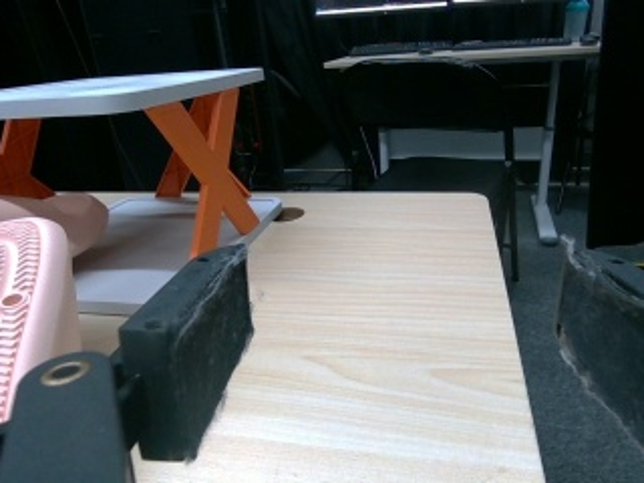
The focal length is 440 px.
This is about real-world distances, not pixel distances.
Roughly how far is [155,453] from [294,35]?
238.5cm

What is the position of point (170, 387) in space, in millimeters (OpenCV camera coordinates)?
(-22, 22, 68)

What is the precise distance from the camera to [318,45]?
7.181 ft

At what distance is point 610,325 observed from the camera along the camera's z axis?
2.93 inches

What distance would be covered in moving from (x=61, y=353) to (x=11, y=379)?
2.9 cm

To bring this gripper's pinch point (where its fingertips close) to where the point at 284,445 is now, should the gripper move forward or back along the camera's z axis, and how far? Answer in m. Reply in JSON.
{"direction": "forward", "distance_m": 0.130}

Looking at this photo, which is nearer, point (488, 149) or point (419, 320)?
point (419, 320)

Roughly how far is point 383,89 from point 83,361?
3.639ft

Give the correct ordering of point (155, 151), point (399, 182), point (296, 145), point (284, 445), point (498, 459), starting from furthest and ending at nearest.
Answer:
point (296, 145), point (155, 151), point (399, 182), point (284, 445), point (498, 459)

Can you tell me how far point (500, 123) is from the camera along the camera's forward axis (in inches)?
38.51

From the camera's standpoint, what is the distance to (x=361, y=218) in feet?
1.71

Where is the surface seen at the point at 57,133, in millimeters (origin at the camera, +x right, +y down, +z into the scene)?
(-914, -375, 1606)

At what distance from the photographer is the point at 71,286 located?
27.2 cm

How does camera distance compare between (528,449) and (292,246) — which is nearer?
(528,449)

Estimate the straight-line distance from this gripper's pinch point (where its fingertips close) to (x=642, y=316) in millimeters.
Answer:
56

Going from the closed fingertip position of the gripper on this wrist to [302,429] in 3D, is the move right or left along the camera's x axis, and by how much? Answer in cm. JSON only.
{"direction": "left", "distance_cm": 3.0}

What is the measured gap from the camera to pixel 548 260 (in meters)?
1.61

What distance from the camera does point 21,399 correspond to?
0.192 ft

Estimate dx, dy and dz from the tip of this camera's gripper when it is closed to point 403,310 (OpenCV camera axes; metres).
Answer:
(0.045, 0.048, 0.230)

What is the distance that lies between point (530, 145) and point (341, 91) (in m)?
1.23

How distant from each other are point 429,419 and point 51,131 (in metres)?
1.74

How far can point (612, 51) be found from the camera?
3.873 feet

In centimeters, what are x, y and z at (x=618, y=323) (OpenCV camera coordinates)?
(5.3, 1.4, 7.3)

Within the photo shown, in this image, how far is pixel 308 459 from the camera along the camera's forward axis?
0.23 metres

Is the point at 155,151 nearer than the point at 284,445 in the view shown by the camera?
No

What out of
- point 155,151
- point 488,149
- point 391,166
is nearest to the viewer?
point 391,166

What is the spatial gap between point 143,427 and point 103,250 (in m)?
0.46
